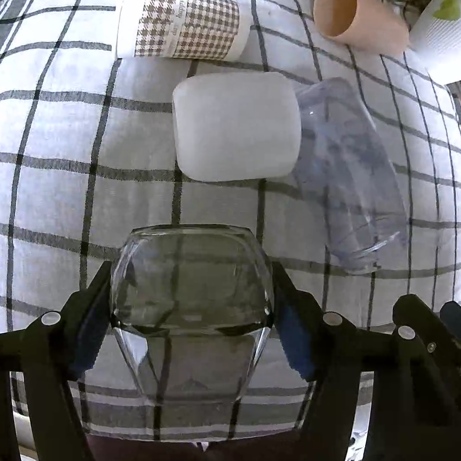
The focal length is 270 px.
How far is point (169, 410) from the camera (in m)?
0.15
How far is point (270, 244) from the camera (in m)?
0.18
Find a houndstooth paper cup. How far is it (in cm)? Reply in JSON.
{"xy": [163, 18], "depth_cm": 14.4}
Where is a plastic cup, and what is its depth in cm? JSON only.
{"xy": [378, 26], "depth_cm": 18.2}
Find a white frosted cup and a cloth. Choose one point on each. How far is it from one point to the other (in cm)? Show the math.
White frosted cup: at (237, 123), depth ≈ 13.2 cm
Cloth: at (49, 157), depth ≈ 17.3 cm
Offset across the image ≈ 12.5 cm
Depth offset = 17.3 - 13.2 = 4.1 cm
Total distance = √(offset across the image² + depth offset²) = √(12.5² + 4.1²) = 13.2 cm
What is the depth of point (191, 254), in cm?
9.8
